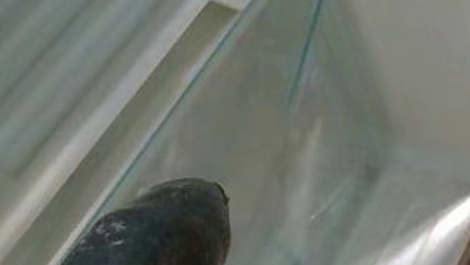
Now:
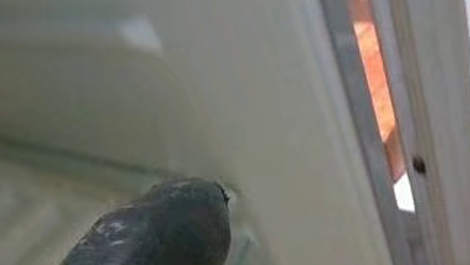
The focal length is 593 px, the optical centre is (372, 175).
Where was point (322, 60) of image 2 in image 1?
out of view
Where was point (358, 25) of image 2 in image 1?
out of view
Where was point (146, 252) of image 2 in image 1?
on the gripper
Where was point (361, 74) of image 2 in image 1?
out of view
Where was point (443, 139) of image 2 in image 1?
out of view
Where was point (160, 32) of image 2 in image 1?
out of view
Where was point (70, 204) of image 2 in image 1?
out of view
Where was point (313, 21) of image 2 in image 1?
out of view
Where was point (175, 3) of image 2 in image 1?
out of view
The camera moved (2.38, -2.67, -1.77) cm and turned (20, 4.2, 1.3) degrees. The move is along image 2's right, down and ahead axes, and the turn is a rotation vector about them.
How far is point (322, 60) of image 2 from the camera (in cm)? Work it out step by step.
In image 1: out of view, so can't triangulate
Depth ≈ 23.6 cm
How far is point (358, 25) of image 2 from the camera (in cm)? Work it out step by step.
In image 1: out of view, so can't triangulate
Depth ≈ 22.1 cm
